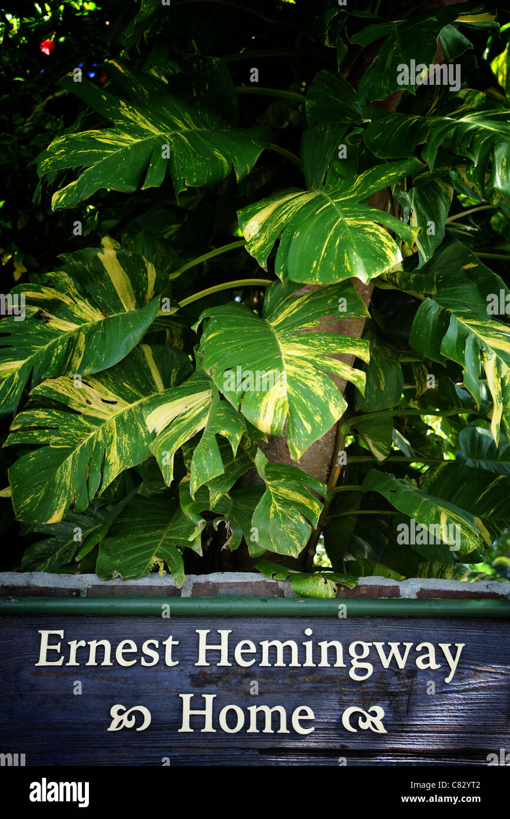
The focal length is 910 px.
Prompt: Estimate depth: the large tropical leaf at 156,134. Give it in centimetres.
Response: 210.3cm

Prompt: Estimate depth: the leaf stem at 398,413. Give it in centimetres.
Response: 234.0cm

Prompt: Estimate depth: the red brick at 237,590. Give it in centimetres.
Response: 192.1cm

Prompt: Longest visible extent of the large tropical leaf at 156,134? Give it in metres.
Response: 0.523m

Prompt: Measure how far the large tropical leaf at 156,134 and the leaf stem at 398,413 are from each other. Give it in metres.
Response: 0.911m

